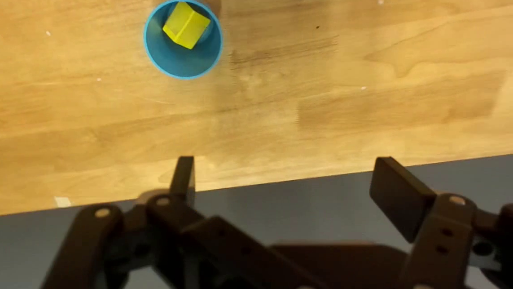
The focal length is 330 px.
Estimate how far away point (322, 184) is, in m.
0.913
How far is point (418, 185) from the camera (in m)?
0.128
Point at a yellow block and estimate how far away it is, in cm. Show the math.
Position in the image: (186, 24)
Edge pixels: (173, 42), (196, 10)
Size in pixels = sqrt((196 - 173)**2 + (42 - 10)**2) = 39 px
Real size ~ 4.1 cm
Distance from the camera = focal length * real size / size in pixels = 330 * 4.1 / 39 = 34.7 cm
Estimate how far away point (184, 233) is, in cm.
9.2
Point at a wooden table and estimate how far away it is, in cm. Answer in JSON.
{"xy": [271, 142], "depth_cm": 47.9}
